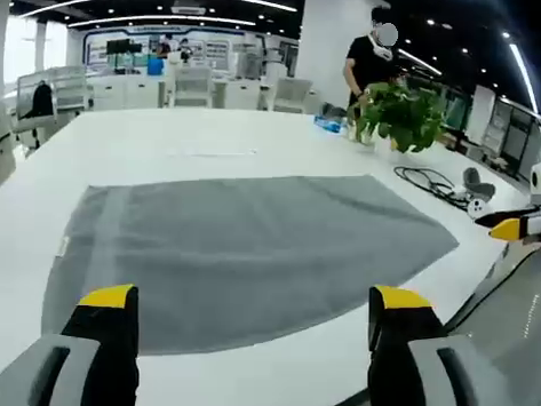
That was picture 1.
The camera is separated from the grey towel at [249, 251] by 34 cm.
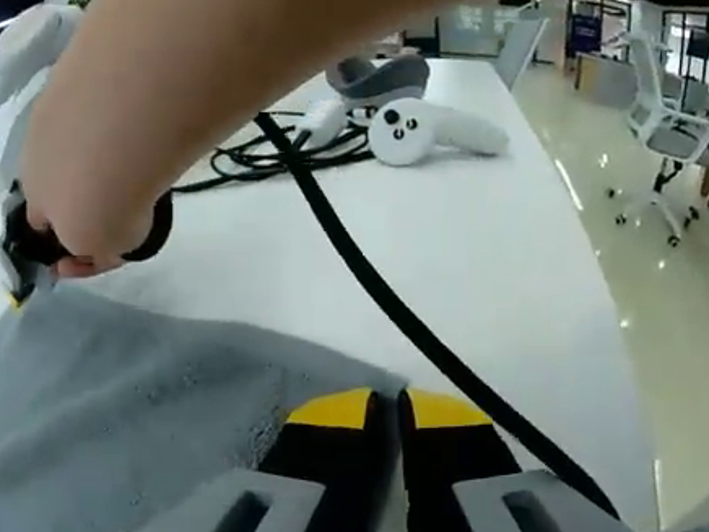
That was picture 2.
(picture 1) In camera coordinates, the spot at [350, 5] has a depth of 267 cm.
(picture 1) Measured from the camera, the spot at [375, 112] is 77 cm away.
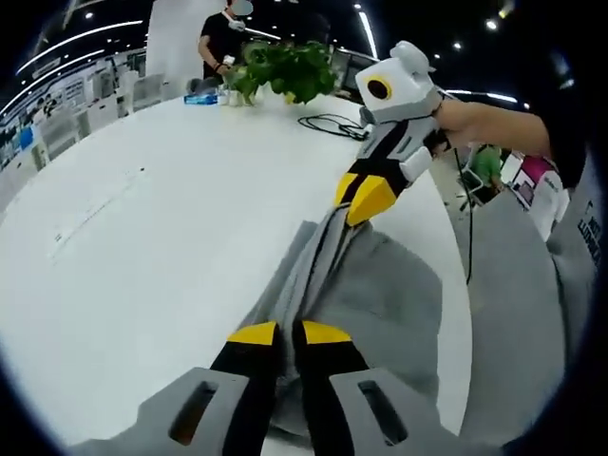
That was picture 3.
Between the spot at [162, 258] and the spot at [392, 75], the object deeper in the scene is the spot at [162, 258].
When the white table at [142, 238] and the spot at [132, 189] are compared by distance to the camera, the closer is the white table at [142, 238].
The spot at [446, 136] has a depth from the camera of 16 cm.
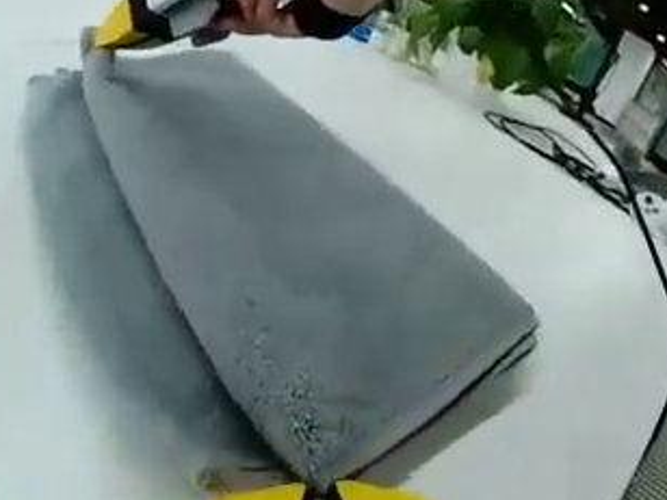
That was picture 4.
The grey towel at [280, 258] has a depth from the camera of 19 cm.
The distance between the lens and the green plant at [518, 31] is 71 cm.
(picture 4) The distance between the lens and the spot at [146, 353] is 15 cm.
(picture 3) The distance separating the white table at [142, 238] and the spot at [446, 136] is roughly 37 cm.
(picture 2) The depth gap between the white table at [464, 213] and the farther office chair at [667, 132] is 84 cm.
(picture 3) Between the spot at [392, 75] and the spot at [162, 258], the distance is 29 cm.
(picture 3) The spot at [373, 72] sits 14 cm from the camera.
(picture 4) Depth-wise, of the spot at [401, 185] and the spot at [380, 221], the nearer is the spot at [380, 221].
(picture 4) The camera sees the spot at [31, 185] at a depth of 19 cm.
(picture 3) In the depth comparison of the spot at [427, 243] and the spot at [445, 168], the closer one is the spot at [427, 243].
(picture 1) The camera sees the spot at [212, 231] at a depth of 36 cm.
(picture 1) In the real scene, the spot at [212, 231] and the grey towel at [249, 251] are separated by 7 cm, point to point.
